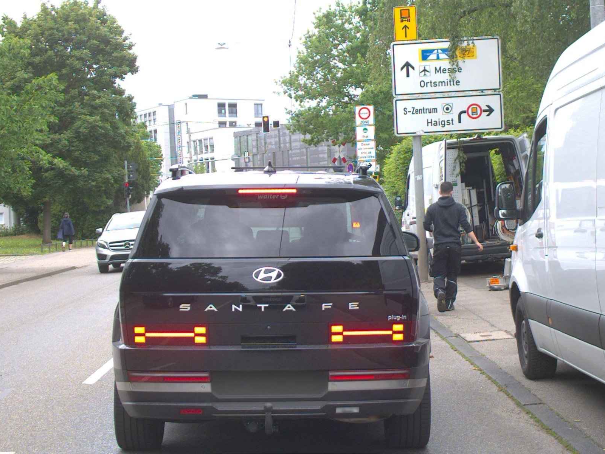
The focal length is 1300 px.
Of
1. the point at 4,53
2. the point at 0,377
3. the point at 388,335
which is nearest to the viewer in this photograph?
the point at 388,335

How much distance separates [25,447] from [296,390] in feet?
7.06

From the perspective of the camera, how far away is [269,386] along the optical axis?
22.9 ft

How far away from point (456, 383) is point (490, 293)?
9.60 metres

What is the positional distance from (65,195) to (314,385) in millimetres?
54376

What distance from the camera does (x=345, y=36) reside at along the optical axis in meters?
64.0

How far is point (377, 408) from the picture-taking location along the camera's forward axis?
22.9 ft

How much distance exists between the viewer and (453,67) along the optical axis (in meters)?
23.8

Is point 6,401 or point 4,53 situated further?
point 4,53

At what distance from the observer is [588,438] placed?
8213 mm

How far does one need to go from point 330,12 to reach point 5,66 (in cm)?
3012

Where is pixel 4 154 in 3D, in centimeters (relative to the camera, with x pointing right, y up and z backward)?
(-836, 202, -3635)

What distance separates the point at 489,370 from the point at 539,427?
9.24ft

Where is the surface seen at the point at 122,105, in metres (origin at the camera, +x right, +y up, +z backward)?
(-8.80, 5.90, -63.47)

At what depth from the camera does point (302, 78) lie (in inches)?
2482

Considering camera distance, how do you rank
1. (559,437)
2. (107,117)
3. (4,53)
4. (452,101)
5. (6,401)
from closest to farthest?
(559,437) → (6,401) → (452,101) → (4,53) → (107,117)

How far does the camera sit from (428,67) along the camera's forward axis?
23855mm

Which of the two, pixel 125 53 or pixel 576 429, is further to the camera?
pixel 125 53

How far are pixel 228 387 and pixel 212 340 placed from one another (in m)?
0.29

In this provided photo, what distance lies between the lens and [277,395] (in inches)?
275

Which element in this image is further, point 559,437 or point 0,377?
point 0,377

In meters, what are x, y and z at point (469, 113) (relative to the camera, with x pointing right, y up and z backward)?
(3.05, 2.06, -23.74)

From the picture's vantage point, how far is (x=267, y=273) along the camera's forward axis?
7050 millimetres
